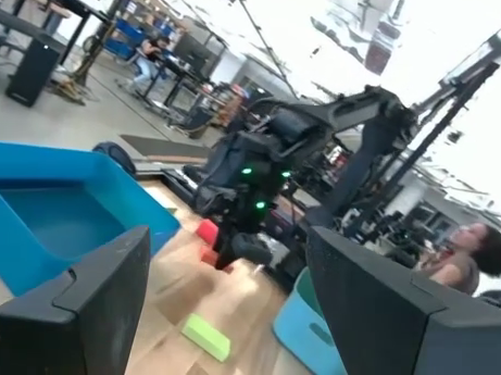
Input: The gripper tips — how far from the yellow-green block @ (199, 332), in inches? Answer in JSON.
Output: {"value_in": 13.9}
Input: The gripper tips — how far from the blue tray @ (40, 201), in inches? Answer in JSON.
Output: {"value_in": 16.8}
